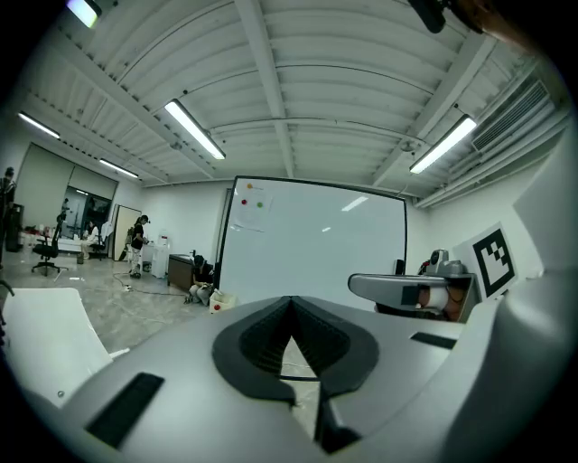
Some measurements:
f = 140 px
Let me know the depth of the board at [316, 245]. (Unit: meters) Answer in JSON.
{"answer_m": 0.79}
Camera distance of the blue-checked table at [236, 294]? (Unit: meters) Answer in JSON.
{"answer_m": null}
